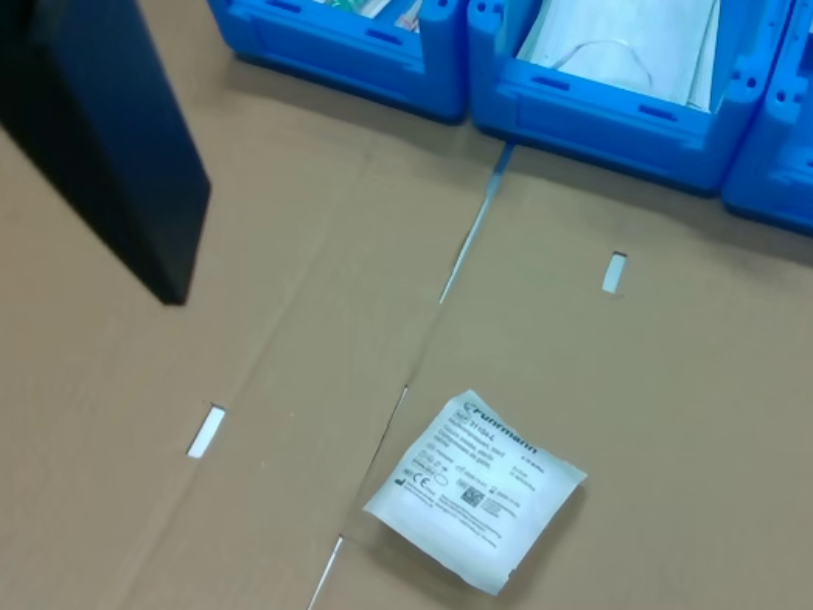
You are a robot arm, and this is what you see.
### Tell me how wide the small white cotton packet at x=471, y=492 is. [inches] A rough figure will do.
3 inches.

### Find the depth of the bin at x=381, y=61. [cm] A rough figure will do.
53 centimetres.

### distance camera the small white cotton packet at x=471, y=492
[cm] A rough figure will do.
42 centimetres.

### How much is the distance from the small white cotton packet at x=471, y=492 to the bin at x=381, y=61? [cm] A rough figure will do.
25 centimetres.

